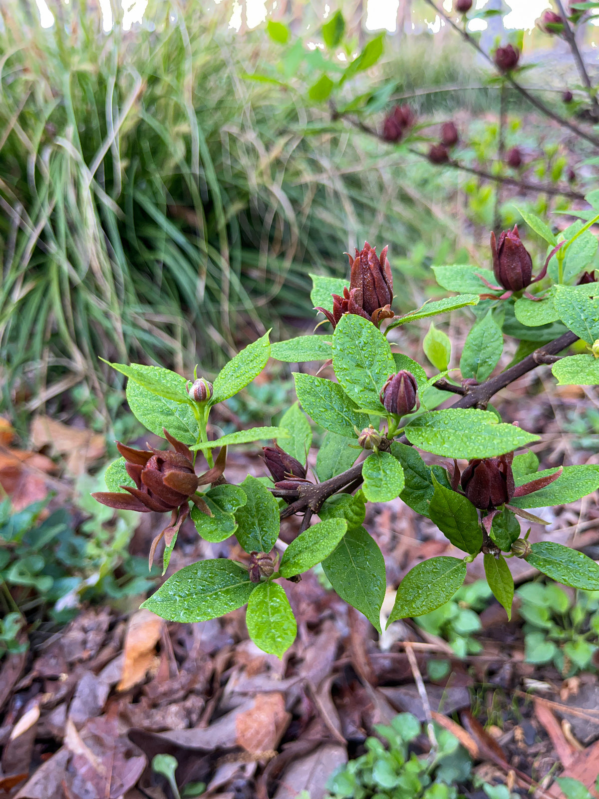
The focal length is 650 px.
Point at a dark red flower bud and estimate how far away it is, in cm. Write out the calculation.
Position in the image: (511, 261)
Edges: (504, 230), (518, 291)
Span in the image = sqrt((518 - 504)^2 + (291 - 230)^2) = 63 px
Real span ≈ 2.7 cm
Depth = focal length * real span / span in the image = 650 * 2.7 / 63 = 27.9 cm
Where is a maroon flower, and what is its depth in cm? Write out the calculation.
Position in the image: (162, 483)
Edges: (98, 501), (224, 463)
Span in the image = sqrt((224 - 98)^2 + (501 - 463)^2) = 132 px
Real span ≈ 4.5 cm
Depth = focal length * real span / span in the image = 650 * 4.5 / 132 = 22.2 cm
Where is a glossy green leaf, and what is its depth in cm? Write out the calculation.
Position in the image: (465, 434)
Edges: (405, 429), (537, 439)
Span in the image = sqrt((537 - 405)^2 + (439 - 429)^2) = 132 px
Real span ≈ 4.3 cm
Depth = focal length * real span / span in the image = 650 * 4.3 / 132 = 21.2 cm
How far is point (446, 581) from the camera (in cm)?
23.6
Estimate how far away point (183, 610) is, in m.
0.21
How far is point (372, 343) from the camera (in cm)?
22.9
